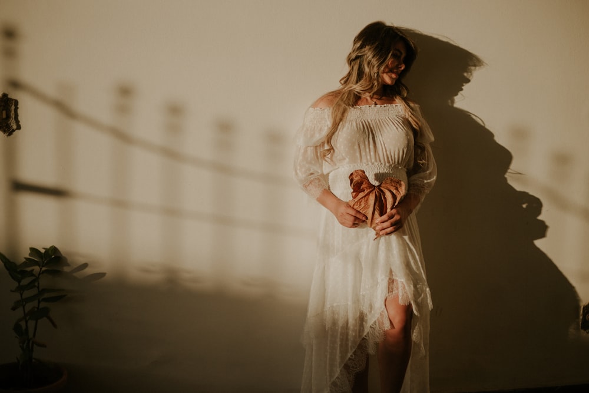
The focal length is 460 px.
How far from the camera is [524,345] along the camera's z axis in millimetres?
2594

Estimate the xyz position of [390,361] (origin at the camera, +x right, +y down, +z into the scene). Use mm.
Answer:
(403, 691, 1936)

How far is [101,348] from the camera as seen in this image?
2.21 metres

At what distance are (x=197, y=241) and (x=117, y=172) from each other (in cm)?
49

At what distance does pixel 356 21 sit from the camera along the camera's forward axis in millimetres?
2254

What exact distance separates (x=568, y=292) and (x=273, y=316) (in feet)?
5.53

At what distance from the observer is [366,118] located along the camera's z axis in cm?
204

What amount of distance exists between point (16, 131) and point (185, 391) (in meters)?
1.46

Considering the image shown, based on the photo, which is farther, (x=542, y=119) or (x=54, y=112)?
(x=542, y=119)

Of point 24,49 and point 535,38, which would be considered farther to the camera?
point 535,38

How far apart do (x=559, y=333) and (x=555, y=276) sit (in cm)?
34

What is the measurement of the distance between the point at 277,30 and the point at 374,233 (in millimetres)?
1058

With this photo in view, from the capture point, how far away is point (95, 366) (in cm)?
222

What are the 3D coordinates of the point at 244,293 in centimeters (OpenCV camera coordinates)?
(-25, 48, 230)

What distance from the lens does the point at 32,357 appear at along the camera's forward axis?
2039mm

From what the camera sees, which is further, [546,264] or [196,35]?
[546,264]

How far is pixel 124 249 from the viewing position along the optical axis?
219 cm

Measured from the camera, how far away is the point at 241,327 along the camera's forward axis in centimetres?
231

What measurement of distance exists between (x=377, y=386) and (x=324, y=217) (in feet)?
3.22

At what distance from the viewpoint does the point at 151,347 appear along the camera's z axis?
2.25 meters

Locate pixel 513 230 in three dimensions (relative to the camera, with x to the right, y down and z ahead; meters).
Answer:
(1.21, 0.19, 2.54)
